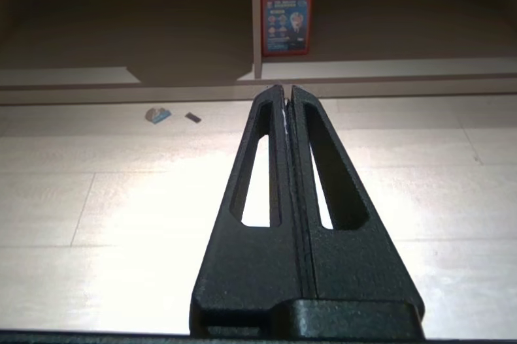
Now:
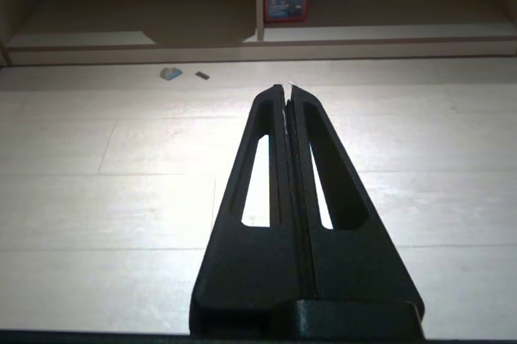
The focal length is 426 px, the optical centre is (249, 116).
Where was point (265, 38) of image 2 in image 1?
[263, 75]
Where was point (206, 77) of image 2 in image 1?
[198, 119]
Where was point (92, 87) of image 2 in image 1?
[69, 132]
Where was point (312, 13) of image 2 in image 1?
[316, 46]
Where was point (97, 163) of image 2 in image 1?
[70, 230]
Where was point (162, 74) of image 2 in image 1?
[148, 116]
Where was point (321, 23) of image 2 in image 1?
[325, 56]
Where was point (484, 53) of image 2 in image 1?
[507, 91]
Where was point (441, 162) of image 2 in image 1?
[466, 228]
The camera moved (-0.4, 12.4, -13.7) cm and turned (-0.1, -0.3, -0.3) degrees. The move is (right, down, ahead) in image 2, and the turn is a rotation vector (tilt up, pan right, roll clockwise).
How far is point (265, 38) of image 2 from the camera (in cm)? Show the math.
Match in image 1: (263, 75)
Lens distortion: small
Without the rotation = (263, 75) rotated by (0.1, 0.3, 0.3) degrees = (265, 74)
Parallax in y = 74 - 38 = 36 px
Pixels from centre = 74 - 116 = -42 px
Depth = (focal length × move down - pixels from centre × move ahead) / parallax = (426 × 12.4 - (-42) × (-13.7)) / 36 = (5282.4 - 575.4) / 36 = 4707 / 36 = 130.8 cm
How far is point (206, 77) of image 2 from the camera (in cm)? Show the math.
Match in image 1: (198, 119)
Lens distortion: small
Without the rotation = (198, 119) rotated by (0.1, 0.3, 0.3) degrees = (200, 118)
Parallax in y = 118 - 77 = 41 px
Pixels from centre = 118 - 116 = 2 px
Depth = (focal length × move down - pixels from centre × move ahead) / parallax = (426 × 12.4 - 2 × (-13.7)) / 41 = (5282.4 - (-27.4)) / 41 = 5309.8 / 41 = 129.5 cm
